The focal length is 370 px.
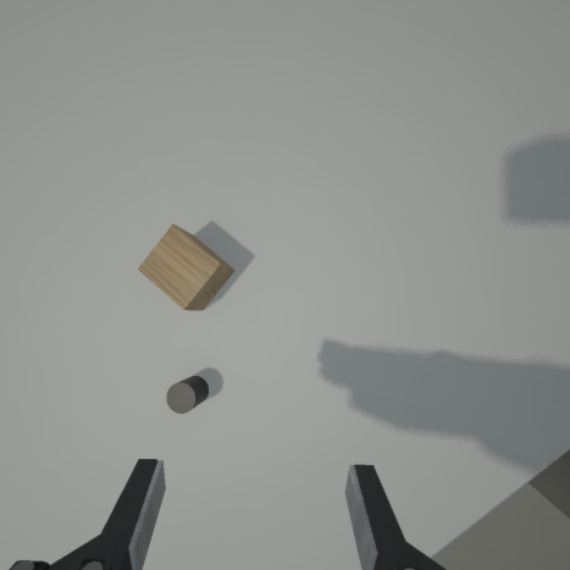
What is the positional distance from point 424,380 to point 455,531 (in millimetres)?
85

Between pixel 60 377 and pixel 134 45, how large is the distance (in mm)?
232

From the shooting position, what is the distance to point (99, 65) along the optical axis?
257 mm

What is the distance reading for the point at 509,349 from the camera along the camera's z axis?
21.1cm

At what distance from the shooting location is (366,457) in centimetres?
21.6

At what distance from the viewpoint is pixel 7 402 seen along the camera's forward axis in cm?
24.8

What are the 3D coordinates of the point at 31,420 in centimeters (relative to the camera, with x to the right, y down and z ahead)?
(-17.5, 9.4, 24.5)

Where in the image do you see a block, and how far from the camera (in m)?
(186, 269), 0.205 m

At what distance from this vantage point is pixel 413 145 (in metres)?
0.226

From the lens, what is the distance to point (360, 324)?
22.2 centimetres

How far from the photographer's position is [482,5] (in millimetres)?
227

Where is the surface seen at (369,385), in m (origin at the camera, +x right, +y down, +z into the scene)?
(0.049, 0.059, 0.219)

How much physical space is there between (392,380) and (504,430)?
6.4 cm

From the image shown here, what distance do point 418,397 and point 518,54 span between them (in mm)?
203

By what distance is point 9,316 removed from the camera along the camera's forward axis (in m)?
0.252

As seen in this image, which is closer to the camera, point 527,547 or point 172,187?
point 172,187

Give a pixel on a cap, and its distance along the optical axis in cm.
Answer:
(187, 394), 20.8 cm

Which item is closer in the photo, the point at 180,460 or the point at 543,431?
the point at 543,431

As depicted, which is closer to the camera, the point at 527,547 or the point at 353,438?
the point at 353,438
